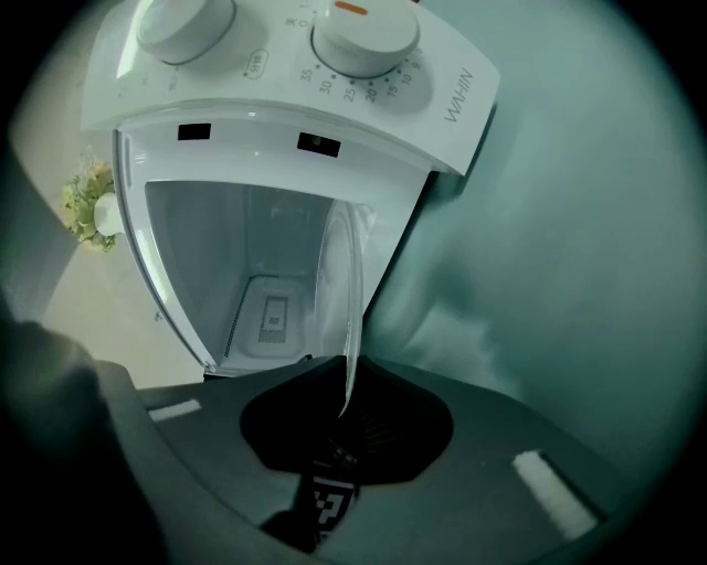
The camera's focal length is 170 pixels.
**Question:** Give me the range from the camera to the spot at [372, 201]. Answer in m.
**Answer:** ~0.115 meters

**Question:** As seen in the photo, which lies farther from the camera: the spot at [217, 270] or the spot at [378, 234]?
**Answer:** The spot at [217, 270]

**Question:** Seen from the camera, which is farther off, the spot at [287, 313] or the spot at [405, 221]?
**Answer:** The spot at [287, 313]

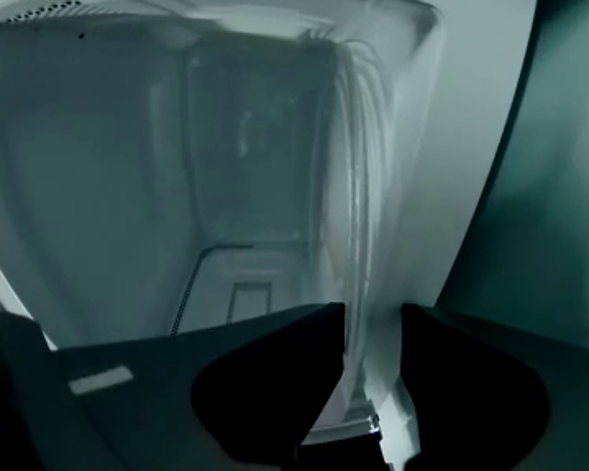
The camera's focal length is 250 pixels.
**Question:** Give me the range from the camera to the spot at [176, 324]. Answer in m.
**Answer:** ~0.286 meters

**Question:** As seen in the photo, which lies farther from the camera: the spot at [245, 220] or the spot at [474, 4]?
**Answer:** The spot at [245, 220]

**Question:** Seen from the camera, which is farther off, the spot at [179, 105] or the spot at [263, 299]?
**Answer:** The spot at [263, 299]

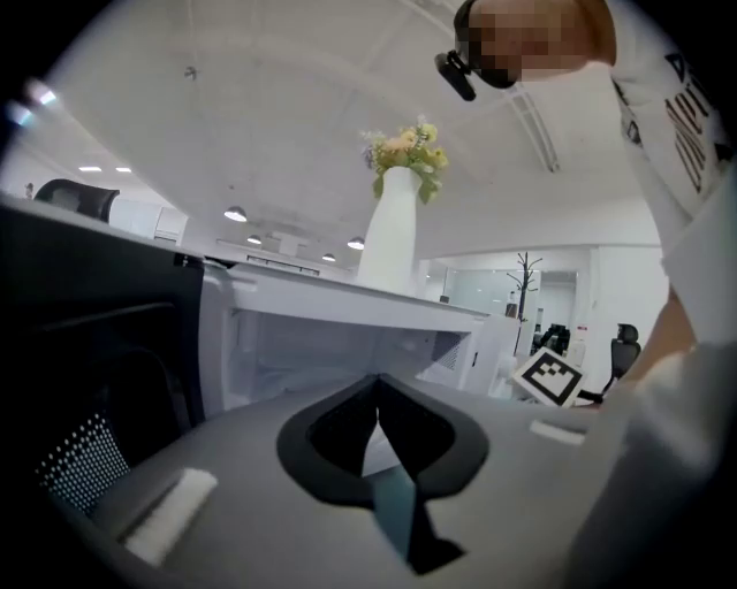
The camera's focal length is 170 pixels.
**Question:** Give me the range from the camera to the spot at [455, 185]. Answer in m.
**Answer:** ~2.958 meters

**Question:** As seen in the photo, which lies farther from the camera: the spot at [449, 196] or the spot at [392, 259]?
**Answer:** The spot at [449, 196]

**Question:** Seen from the camera, which is farther off, the spot at [331, 331] or the spot at [384, 282]?
**Answer:** The spot at [331, 331]

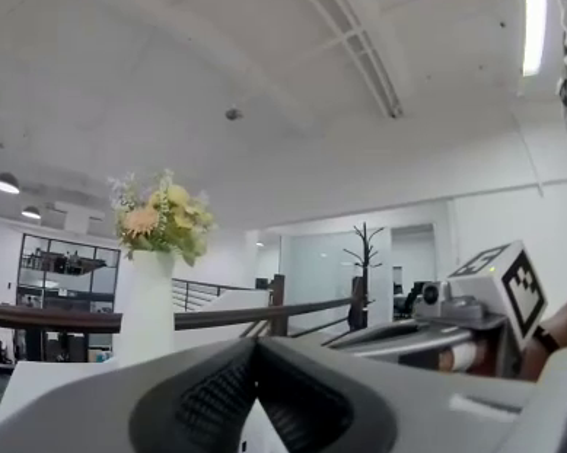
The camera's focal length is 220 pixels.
**Question:** Give me the range from the camera to the spot at [147, 322]. Answer in m.
**Answer:** ~0.277 meters

**Question:** As seen in the photo, which lies farther from the camera: the vase at [146, 300] or the spot at [423, 120]?
**Answer:** The spot at [423, 120]

**Question:** Seen from the camera, which is farther off, the spot at [185, 210] or the spot at [236, 134]?
**Answer:** The spot at [236, 134]

